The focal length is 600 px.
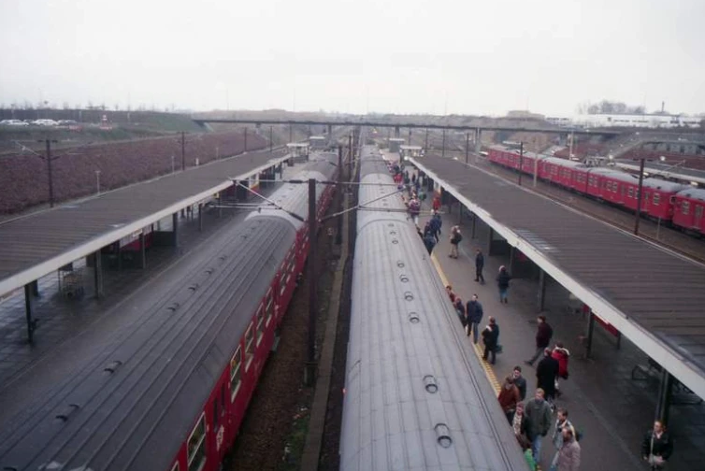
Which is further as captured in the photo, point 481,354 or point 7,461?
point 481,354

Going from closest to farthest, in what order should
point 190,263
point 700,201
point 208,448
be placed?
1. point 208,448
2. point 190,263
3. point 700,201

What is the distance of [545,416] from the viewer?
30.4 feet

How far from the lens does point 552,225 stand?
19.3 m

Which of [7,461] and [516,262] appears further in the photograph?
[516,262]

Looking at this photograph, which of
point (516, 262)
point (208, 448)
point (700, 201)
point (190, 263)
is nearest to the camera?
point (208, 448)

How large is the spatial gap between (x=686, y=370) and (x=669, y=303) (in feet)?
10.5

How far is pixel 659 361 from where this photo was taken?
906cm

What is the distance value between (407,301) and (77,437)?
5773mm

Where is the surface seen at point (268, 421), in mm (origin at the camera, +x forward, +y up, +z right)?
(11754, -3646, -1635)

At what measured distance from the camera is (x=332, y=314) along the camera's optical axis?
1808 cm

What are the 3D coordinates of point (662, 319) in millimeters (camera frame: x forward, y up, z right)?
(10250, -1428, 5290)

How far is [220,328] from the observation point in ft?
31.6

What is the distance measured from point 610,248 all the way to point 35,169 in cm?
3498

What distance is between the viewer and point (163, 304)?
984 centimetres

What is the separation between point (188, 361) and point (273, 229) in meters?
8.90

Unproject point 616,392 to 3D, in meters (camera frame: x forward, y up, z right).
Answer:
(12.48, -3.26, 5.49)

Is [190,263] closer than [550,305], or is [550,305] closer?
[190,263]

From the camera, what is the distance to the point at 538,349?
13732 millimetres

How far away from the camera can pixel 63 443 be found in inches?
227

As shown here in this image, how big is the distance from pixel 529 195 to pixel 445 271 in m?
7.96

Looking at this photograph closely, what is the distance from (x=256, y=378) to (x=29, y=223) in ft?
32.6

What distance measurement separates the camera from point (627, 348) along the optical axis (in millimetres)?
15129
